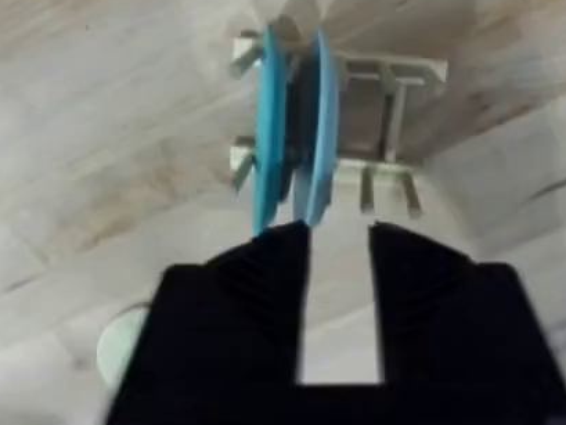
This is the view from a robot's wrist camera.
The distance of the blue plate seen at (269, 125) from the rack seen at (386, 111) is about 12.4 centimetres.
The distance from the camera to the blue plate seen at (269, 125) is 21.7 centimetres.
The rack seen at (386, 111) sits 31.4 centimetres from the camera.
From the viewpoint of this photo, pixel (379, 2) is 28.9 centimetres away.
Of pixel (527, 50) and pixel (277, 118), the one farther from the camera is pixel (527, 50).
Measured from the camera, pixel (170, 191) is 36.0 centimetres away.
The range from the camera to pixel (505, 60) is 29.3 centimetres.
